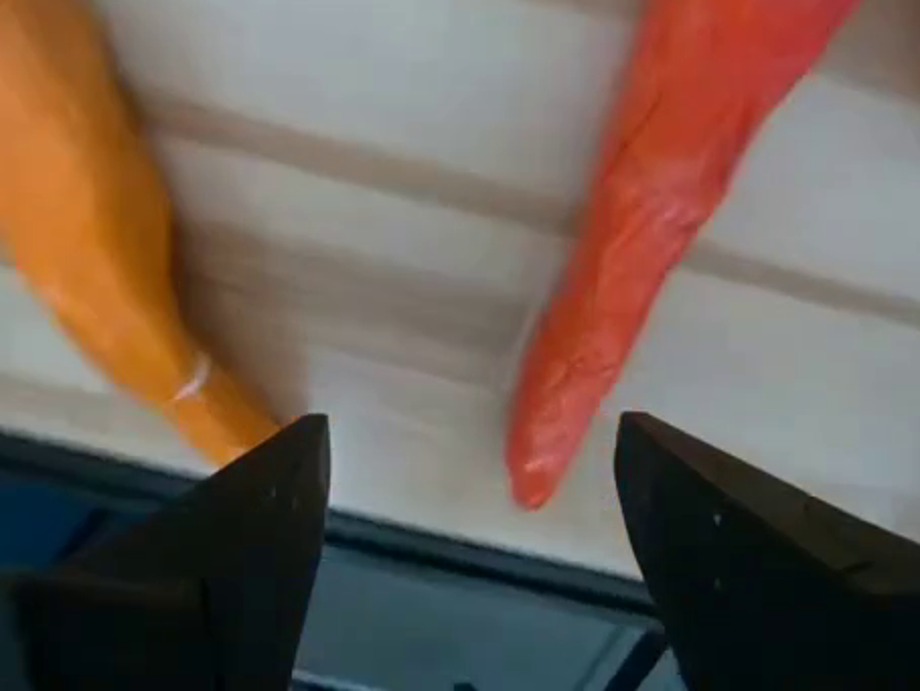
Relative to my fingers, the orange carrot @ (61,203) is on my left.
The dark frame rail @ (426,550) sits 0.11m from the gripper's fingertips.
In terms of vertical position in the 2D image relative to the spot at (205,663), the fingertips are further up.
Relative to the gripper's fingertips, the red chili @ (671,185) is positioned 0.04m to the right, 0.04m up and 0.03m forward.
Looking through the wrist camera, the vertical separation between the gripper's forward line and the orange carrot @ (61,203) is 0.03m up.
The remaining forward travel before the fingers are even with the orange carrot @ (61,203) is 0.03m.
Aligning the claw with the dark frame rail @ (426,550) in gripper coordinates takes 0.01m to the left and 0.08m down.
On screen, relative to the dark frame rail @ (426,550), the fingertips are higher.
